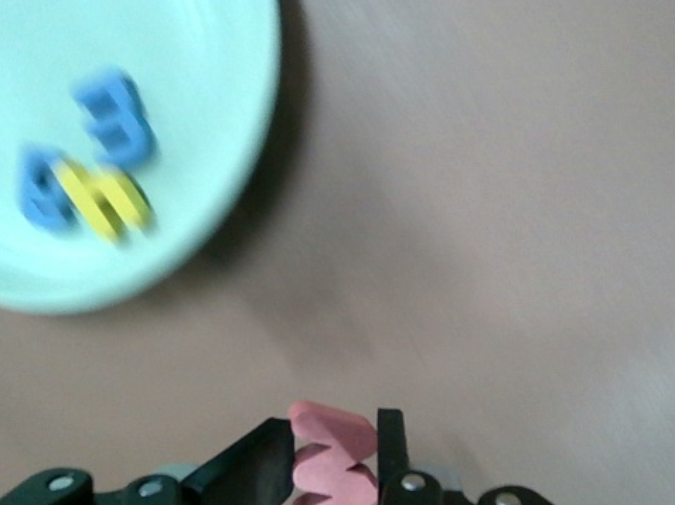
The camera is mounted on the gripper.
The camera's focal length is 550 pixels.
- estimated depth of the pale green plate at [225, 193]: 20 cm
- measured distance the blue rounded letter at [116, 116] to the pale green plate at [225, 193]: 6 cm
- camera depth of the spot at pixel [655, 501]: 20 cm
